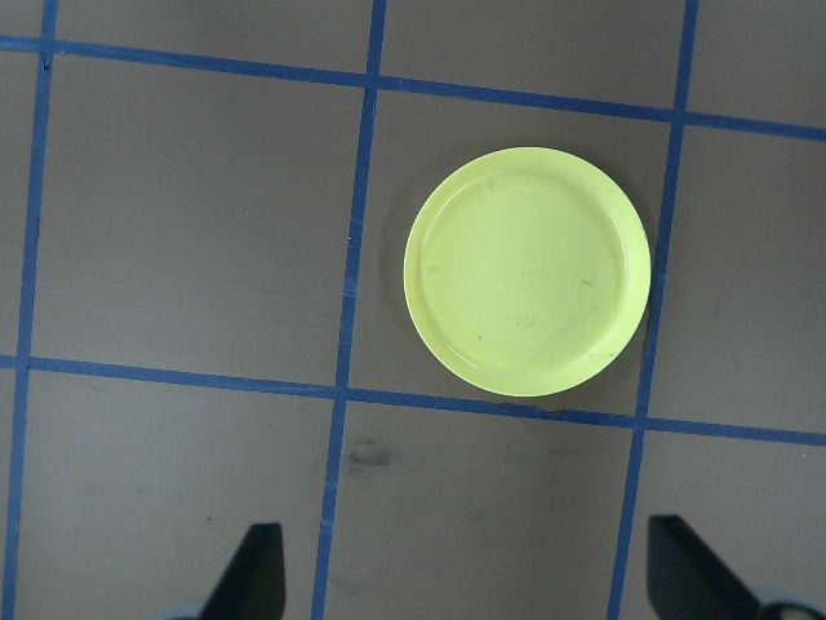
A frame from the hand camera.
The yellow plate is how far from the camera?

The yellow plate lies at roughly 45.8 cm from the camera.

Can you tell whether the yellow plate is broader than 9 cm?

Yes.

